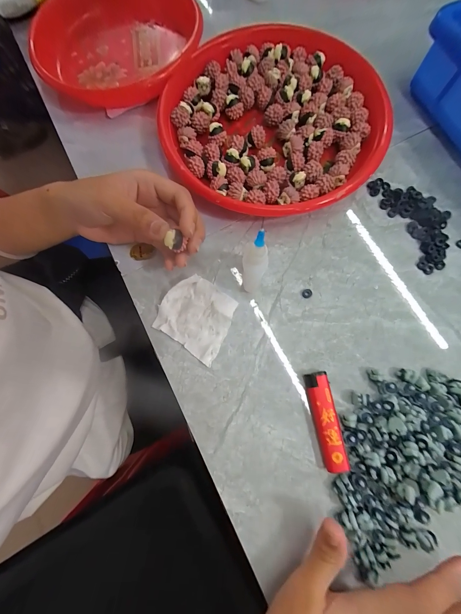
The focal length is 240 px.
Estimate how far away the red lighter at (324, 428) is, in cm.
20.6
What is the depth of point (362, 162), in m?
0.247
